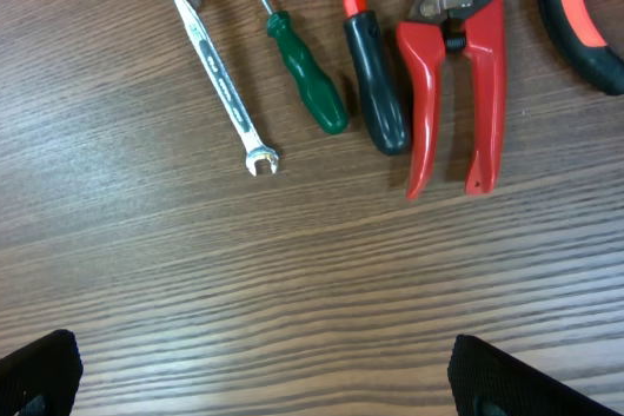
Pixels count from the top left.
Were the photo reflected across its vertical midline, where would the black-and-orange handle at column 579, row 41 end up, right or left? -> Left
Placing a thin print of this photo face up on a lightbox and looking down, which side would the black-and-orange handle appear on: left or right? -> Right
